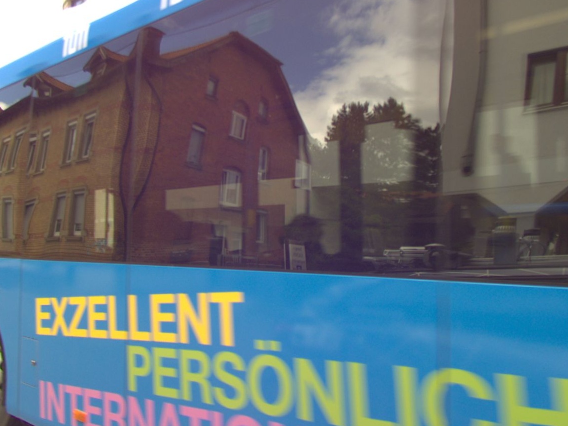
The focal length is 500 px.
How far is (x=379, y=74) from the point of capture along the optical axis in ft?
8.90

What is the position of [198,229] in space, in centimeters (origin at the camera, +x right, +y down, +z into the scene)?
(-39, 7, 225)

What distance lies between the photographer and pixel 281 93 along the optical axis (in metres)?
2.00

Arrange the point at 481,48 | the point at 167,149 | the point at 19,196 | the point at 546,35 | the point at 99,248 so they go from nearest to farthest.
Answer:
the point at 546,35, the point at 481,48, the point at 99,248, the point at 167,149, the point at 19,196

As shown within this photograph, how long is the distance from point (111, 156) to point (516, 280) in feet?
9.72

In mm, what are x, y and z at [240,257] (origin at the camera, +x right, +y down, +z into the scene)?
(-377, 367, 4226)

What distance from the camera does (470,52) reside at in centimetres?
250

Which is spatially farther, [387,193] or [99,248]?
[99,248]

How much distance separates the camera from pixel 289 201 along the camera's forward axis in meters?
2.03

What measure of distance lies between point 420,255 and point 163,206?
196 cm

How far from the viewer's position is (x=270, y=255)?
4.03 metres

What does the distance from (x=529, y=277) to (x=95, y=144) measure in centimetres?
312

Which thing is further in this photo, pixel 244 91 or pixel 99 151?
pixel 99 151

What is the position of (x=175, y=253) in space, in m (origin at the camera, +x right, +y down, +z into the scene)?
(-0.78, 0.28, 3.48)

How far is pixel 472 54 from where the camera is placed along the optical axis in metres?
2.51

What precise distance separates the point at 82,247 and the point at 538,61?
3.17 metres

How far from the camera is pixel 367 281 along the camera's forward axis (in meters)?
3.95

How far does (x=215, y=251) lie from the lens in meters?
4.43

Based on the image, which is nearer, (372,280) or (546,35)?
(546,35)

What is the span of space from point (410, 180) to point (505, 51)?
1119 mm

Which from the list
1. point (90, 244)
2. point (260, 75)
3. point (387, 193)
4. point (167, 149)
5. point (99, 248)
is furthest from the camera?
point (167, 149)

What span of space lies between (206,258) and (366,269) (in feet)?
4.72

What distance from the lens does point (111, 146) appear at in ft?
8.89
